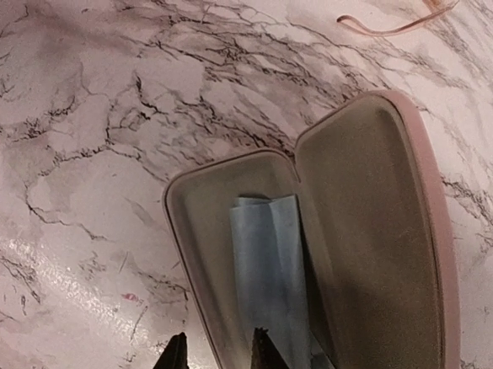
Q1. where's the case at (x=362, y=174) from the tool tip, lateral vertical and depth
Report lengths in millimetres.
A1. 58 to the right / 50 up / 39 forward

